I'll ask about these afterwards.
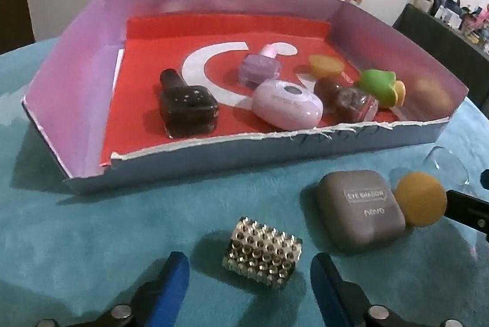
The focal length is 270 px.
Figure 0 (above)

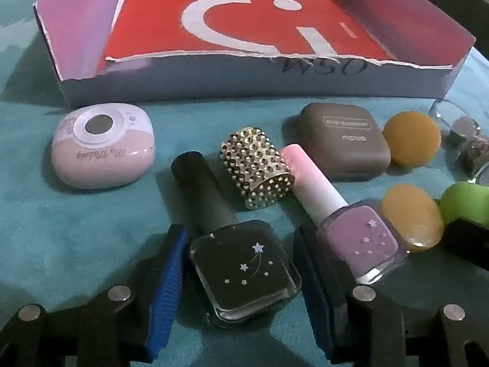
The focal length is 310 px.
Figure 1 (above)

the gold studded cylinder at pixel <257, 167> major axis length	3.8 centimetres
